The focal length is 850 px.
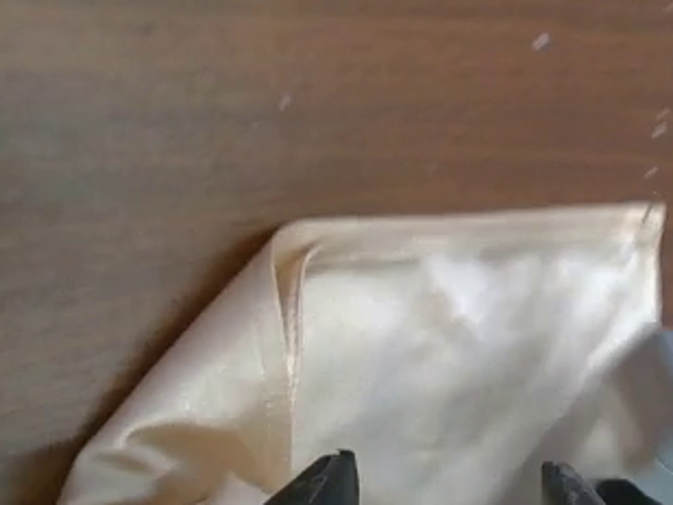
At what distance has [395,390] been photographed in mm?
275

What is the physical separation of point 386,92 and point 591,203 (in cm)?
10.9

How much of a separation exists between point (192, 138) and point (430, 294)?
0.094 meters

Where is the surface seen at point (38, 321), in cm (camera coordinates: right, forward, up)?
(-6.8, 21.1, -1.7)

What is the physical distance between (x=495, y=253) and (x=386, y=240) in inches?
1.93

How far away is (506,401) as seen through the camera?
30.7cm

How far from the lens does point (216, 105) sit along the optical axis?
9.19 inches

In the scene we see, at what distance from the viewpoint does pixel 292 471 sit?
0.831 feet

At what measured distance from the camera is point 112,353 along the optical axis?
0.727 feet

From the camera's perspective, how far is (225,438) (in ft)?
0.785

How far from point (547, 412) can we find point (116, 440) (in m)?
0.170

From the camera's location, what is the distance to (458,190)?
0.286 m

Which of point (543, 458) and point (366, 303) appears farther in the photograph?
point (543, 458)

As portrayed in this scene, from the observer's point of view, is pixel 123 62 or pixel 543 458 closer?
pixel 123 62

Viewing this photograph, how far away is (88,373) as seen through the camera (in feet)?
0.717

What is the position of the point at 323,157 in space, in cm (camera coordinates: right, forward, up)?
(-0.3, 25.4, 2.7)

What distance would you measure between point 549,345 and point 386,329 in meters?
0.081

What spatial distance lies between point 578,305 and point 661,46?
0.117 m

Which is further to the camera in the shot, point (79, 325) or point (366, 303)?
point (366, 303)

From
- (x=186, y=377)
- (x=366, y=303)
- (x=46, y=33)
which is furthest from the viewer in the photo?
(x=366, y=303)

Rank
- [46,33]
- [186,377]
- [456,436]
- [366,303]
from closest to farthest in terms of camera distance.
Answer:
[46,33] < [186,377] < [366,303] < [456,436]

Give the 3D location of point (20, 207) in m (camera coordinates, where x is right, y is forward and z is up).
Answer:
(-0.070, 0.208, 0.009)

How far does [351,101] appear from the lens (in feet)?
0.847
